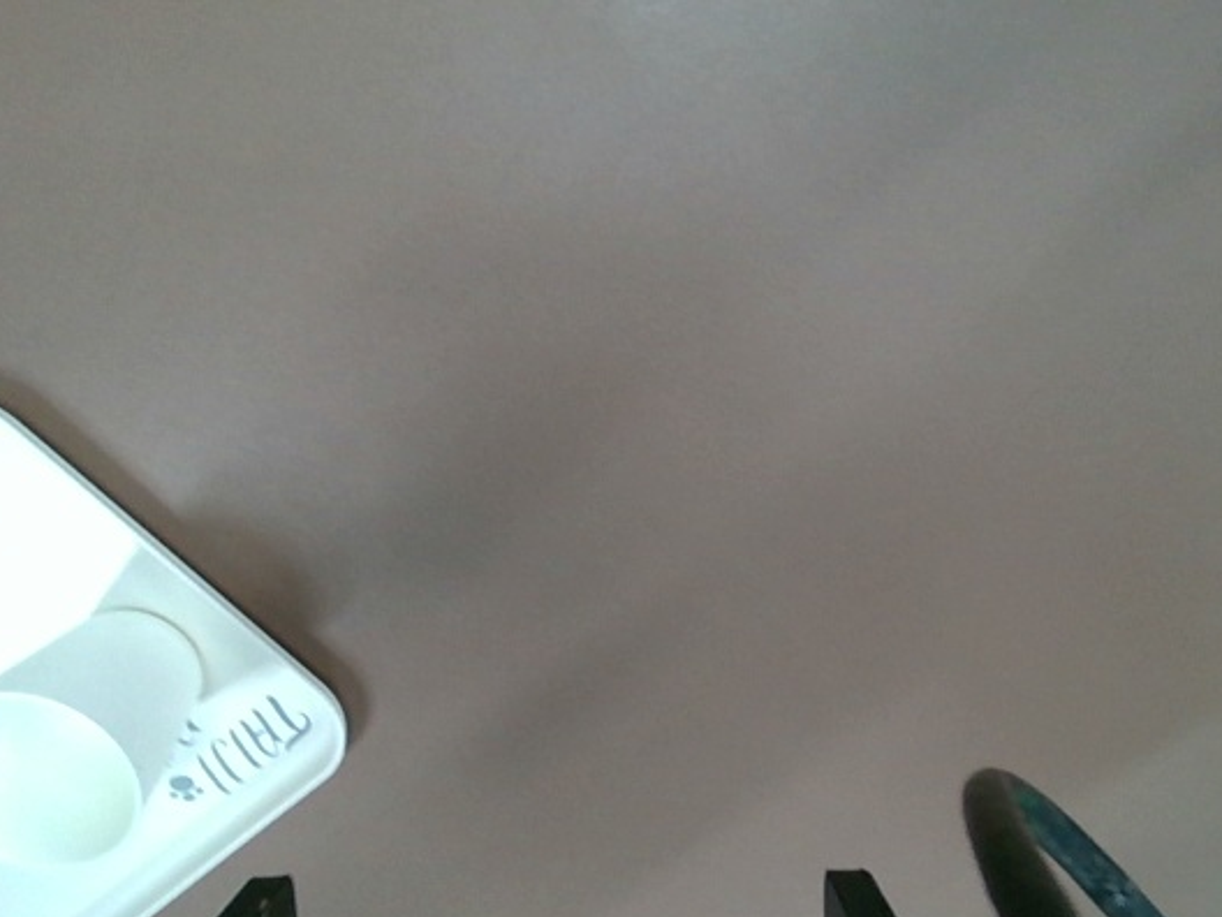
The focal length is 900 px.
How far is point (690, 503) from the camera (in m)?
0.359
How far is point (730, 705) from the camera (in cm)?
39.9
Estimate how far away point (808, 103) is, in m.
0.301
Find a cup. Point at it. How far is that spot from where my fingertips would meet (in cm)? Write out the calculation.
Where the fingertips would meet: at (559, 885), depth ≈ 16.4 cm
Cup: at (45, 765), depth ≈ 32.3 cm
Forward = object depth - fingertip depth = 32.3 - 16.4 = 15.9 cm
Right of the fingertips ≈ -19.8 cm
Down from the fingertips ≈ 1.5 cm
Straight-line distance = √(forward² + right² + down²) = √(15.9² + (-19.8)² + 1.5²) = 25.4 cm
